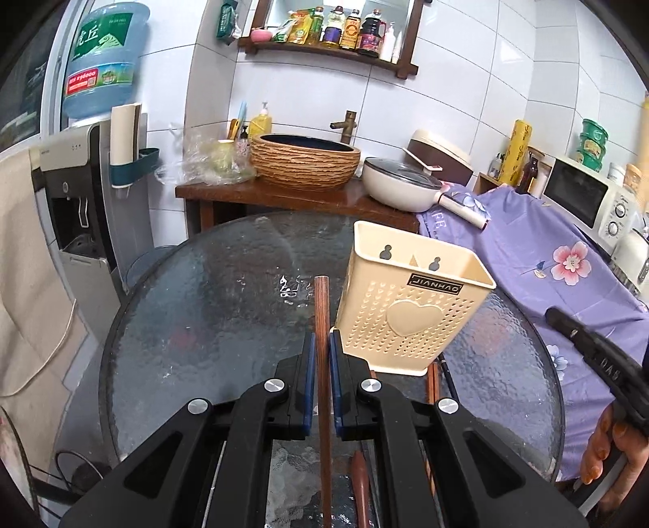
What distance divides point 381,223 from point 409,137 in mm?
622

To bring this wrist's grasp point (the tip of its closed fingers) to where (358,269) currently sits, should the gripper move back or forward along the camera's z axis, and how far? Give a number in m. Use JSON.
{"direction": "forward", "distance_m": 0.071}

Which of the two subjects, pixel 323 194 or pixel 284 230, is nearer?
pixel 284 230

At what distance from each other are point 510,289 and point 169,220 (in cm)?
117.9

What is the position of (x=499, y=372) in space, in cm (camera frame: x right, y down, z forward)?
(28.0, 15.9, 30.2)

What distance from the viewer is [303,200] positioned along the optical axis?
70.0 cm

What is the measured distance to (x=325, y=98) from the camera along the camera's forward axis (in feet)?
2.924

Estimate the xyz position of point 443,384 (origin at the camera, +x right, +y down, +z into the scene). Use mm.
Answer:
(158, 148, 280)

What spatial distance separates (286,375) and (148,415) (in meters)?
0.224

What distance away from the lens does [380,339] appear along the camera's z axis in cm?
25.3

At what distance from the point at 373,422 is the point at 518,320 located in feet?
1.829

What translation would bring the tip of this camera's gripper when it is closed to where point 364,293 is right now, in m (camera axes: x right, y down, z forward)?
(0.035, -0.017, 0.083)

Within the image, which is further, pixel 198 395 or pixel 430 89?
pixel 430 89

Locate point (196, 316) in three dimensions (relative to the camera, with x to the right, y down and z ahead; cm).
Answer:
(-17.3, 5.8, 30.2)

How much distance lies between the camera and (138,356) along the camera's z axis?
228 millimetres

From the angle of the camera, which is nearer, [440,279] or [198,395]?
[440,279]

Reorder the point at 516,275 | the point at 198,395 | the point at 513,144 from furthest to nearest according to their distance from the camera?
the point at 513,144
the point at 516,275
the point at 198,395

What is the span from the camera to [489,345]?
1.147 ft

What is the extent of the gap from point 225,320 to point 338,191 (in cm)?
63.5

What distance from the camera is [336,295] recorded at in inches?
15.46

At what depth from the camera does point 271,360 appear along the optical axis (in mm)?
276

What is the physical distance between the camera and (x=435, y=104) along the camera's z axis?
34.65 inches

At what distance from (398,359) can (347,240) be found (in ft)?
1.096

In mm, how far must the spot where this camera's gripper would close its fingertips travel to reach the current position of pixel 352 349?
151

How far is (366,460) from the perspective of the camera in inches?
7.32

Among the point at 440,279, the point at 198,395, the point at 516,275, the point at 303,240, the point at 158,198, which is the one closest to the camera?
the point at 440,279

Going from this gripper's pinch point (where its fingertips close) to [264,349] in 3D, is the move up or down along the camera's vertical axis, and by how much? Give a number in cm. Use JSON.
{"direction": "down", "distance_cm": 5.7}
